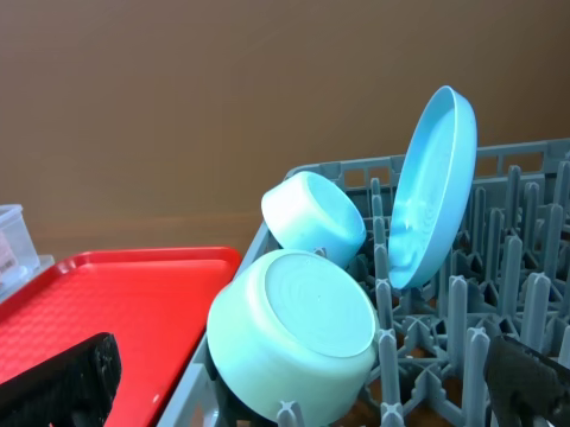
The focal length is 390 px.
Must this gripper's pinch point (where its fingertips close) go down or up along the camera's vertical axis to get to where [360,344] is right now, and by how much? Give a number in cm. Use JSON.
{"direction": "down", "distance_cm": 4.5}

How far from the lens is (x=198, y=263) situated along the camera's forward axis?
533 mm

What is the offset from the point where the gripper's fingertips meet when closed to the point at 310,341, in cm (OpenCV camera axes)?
(1.0, 3.7, 12.1)

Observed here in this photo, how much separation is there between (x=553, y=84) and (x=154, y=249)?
1.949 ft

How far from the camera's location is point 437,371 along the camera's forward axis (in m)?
0.280

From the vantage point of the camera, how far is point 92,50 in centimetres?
61.1

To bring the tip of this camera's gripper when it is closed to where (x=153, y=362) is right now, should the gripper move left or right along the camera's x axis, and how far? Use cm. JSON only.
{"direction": "left", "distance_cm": 12.9}

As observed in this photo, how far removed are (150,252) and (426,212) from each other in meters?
0.385

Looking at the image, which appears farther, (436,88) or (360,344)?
(436,88)

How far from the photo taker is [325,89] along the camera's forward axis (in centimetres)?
56.2

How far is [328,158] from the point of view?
0.605 meters

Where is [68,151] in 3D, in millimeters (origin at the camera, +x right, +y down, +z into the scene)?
(-385, -111, 700)

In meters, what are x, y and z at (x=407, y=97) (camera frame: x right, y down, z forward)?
(0.176, -0.166, 0.542)

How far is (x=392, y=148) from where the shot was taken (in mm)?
577

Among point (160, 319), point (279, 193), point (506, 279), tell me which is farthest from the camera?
point (160, 319)

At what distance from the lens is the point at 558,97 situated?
0.499m

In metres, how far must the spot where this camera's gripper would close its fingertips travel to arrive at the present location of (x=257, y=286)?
0.140

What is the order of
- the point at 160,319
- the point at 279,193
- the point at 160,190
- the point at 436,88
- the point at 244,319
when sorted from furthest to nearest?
the point at 160,190 → the point at 436,88 → the point at 160,319 → the point at 279,193 → the point at 244,319

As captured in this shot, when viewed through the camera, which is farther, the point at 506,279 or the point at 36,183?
the point at 36,183

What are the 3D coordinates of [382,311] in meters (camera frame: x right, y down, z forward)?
(0.088, 0.087, 0.340)

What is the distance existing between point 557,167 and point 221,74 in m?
0.476

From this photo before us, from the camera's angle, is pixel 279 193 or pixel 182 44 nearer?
pixel 279 193

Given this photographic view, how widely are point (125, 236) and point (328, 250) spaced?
43.7cm

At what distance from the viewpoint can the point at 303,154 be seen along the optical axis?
2.005 ft

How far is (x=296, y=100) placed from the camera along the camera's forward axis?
1.896 feet

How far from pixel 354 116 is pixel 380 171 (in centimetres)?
11.0

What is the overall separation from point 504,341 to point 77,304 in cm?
51.7
